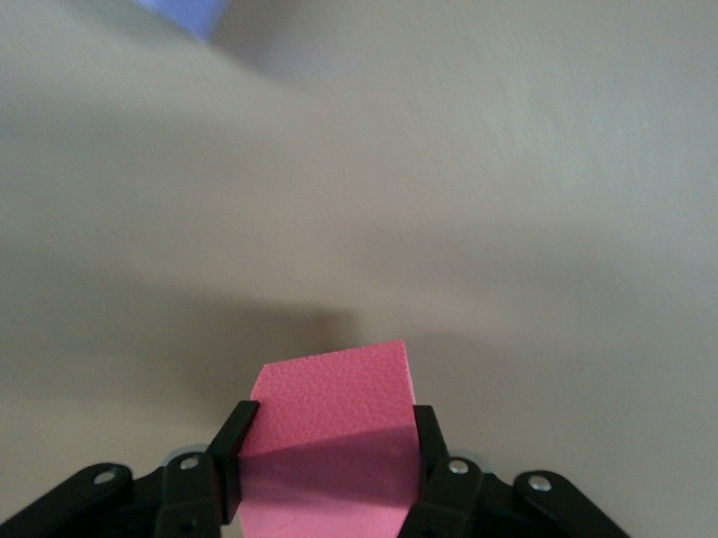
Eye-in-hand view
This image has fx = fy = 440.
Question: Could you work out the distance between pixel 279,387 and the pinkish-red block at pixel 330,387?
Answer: approx. 1.9 cm

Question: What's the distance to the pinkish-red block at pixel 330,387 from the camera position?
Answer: approx. 14.7 cm

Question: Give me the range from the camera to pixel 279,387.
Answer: approx. 15.2 cm

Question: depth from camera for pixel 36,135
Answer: approx. 18.3 cm

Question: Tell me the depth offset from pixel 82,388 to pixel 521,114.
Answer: approx. -2.9 cm

